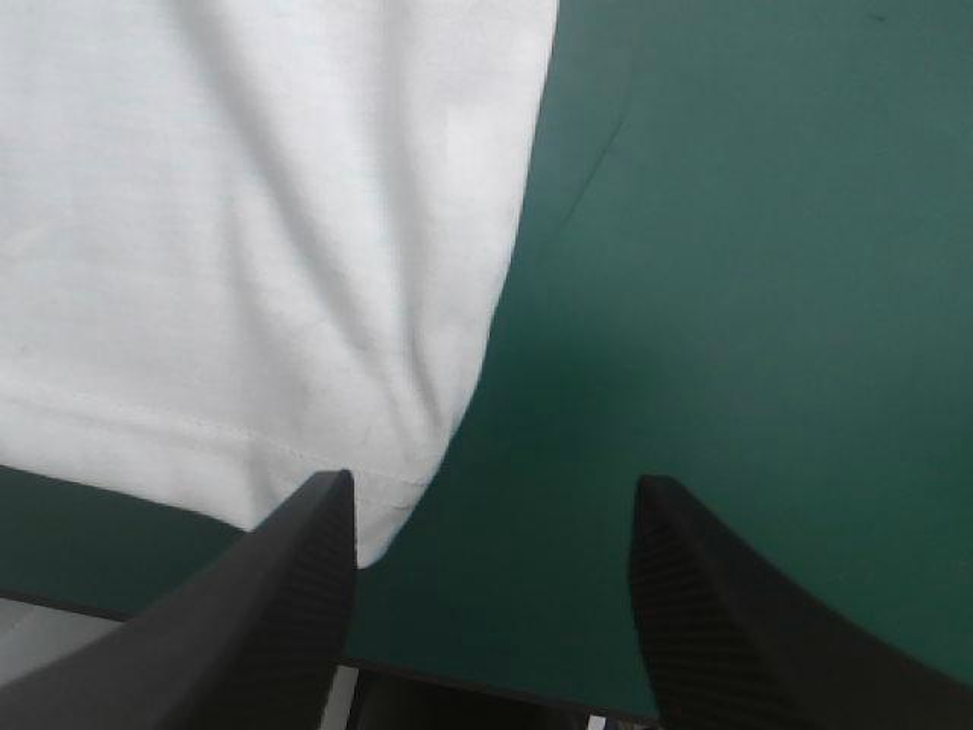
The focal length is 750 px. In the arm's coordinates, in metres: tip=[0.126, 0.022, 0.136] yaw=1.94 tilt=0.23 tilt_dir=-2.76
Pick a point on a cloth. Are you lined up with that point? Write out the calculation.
Cloth: pixel (262, 196)
Going straight down, the gripper lands at: (490, 428)
Offset right in the image: about -0.053 m
Offset up in the image: about 0.054 m
Image right, in the arm's axes = (cos(yaw), sin(yaw)) = (cos(1.94), sin(1.94)) = (-0.361, 0.933)
Image up, in the arm's axes = (-sin(yaw), cos(yaw)) = (-0.933, -0.361)
Move = offset right * image right + offset up * image up = -0.053 * (-0.361, 0.933) + 0.054 * (-0.933, -0.361) = (-0.031, -0.069) m
New position = tip + move = (0.126, 0.022) + (-0.031, -0.069) = (0.095, -0.047) m
Distance to move = sqrt((-0.031)^2 + (-0.069)^2) = 0.076 m
Lined up (within 0.02 m)? 0.076 >= 0.02, so no
